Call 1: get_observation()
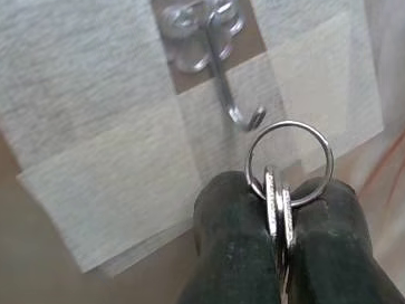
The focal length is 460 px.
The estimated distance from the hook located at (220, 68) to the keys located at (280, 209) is 4 cm.
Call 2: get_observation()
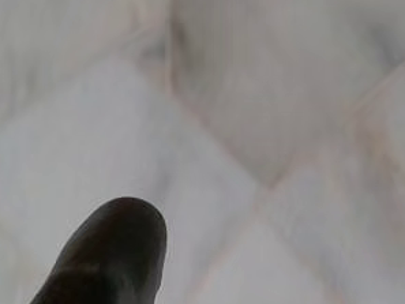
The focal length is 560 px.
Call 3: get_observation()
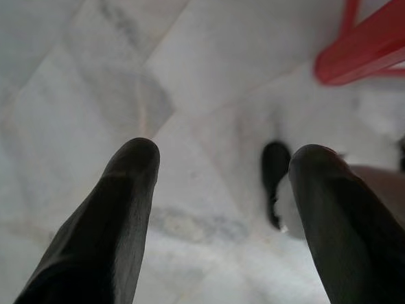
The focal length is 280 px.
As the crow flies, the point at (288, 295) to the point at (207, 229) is 24 cm.
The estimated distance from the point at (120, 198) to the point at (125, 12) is 66 cm.
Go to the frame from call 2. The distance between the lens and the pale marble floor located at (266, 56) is 64 cm.
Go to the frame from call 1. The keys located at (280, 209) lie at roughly 9 cm from the camera.
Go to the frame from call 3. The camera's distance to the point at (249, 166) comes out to 63 cm.
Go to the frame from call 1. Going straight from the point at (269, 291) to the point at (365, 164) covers 10 cm.
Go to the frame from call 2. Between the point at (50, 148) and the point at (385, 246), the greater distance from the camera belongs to the point at (50, 148).
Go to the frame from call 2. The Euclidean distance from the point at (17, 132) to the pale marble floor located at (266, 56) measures 33 cm.
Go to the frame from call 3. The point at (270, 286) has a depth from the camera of 65 cm.
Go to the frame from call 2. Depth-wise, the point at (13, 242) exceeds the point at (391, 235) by 14 cm.
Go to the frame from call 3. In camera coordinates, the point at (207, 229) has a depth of 65 cm.
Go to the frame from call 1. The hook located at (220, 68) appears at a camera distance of 11 cm.
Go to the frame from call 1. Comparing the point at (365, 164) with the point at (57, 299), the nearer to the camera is the point at (57, 299).
